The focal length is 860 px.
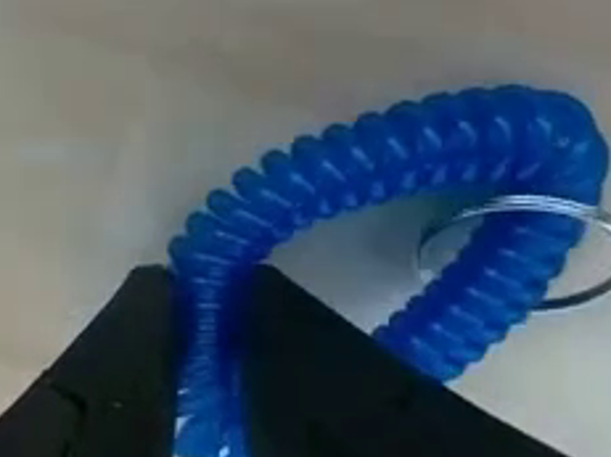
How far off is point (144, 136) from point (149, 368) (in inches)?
1.40

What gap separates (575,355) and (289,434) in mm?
50

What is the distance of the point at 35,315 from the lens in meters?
0.117

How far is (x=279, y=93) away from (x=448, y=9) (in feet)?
0.067

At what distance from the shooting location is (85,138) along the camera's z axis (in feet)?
0.339

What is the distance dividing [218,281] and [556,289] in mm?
43

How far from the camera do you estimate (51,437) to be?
0.064 metres

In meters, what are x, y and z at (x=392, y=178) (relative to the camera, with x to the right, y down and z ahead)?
(0.009, -0.006, 0.099)

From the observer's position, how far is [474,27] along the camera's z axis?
0.098m

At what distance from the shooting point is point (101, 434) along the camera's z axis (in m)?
0.065

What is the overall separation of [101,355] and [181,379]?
2.7 cm

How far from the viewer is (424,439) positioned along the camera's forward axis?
0.069 m

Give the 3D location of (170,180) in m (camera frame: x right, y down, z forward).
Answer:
(-0.017, -0.006, 0.107)

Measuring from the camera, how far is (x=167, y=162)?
0.345 feet

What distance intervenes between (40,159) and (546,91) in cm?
6.0

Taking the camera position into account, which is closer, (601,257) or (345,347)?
(345,347)

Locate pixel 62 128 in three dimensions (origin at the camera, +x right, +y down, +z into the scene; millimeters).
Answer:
(-30, -12, 103)

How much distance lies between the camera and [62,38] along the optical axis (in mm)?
97

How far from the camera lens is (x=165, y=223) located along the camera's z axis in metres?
0.110
